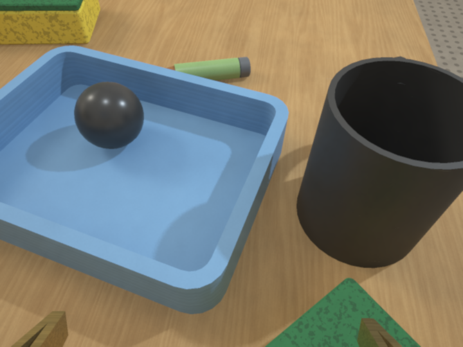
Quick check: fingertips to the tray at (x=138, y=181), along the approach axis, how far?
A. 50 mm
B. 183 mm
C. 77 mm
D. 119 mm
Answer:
D.
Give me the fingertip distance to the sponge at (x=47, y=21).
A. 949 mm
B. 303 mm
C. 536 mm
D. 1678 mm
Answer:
B.
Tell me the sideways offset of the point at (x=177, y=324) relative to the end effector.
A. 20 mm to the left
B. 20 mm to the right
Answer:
A.
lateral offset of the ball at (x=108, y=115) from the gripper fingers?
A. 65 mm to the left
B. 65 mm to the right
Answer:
A.
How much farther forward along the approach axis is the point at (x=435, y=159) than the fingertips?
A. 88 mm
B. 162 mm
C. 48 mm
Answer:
A.
